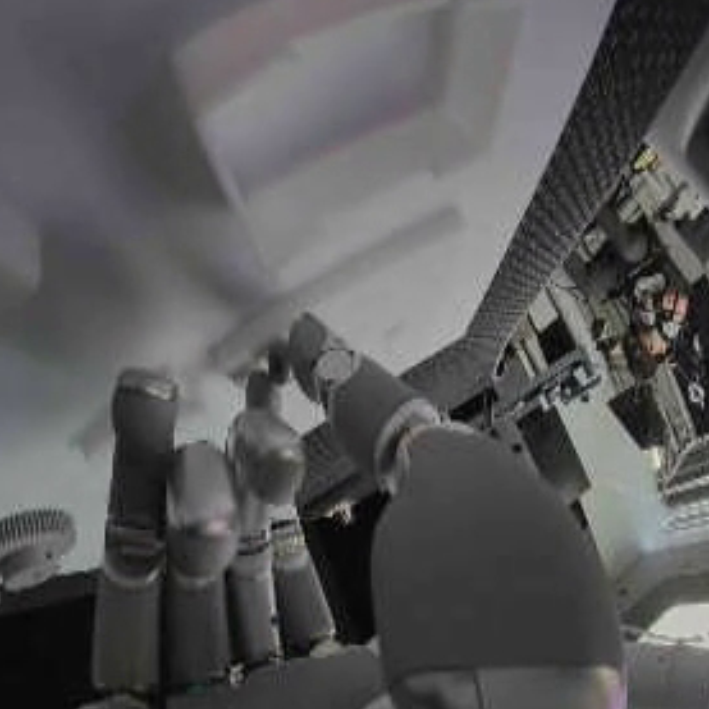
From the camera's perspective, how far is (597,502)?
2990mm

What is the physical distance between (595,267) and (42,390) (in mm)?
2787

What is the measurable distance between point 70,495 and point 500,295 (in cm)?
32.3

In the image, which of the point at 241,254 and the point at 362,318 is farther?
the point at 362,318

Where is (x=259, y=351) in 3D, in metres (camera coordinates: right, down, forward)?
(-0.038, -0.002, 0.136)

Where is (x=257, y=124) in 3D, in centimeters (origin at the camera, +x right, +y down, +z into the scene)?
(-2.2, -4.4, 7.4)

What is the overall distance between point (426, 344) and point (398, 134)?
0.573 ft

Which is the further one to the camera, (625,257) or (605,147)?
(625,257)

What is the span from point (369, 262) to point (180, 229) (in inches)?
2.89

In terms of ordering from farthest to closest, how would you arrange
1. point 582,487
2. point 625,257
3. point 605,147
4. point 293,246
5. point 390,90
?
1. point 625,257
2. point 582,487
3. point 605,147
4. point 293,246
5. point 390,90

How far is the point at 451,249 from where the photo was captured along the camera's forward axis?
0.156 meters

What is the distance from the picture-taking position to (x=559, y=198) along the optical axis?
189mm

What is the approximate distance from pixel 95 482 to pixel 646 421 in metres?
3.489

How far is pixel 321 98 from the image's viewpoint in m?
0.077

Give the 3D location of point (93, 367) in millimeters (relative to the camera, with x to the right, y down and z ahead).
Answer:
(-87, -1, 95)

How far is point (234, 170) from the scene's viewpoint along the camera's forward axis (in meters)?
0.080

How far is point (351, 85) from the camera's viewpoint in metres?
0.078

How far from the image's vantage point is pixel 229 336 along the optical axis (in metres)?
0.130

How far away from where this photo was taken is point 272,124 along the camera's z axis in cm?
7.6

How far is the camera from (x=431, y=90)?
0.089m

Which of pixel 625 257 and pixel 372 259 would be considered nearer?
pixel 372 259

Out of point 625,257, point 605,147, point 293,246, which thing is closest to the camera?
point 293,246

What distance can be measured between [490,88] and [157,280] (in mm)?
111
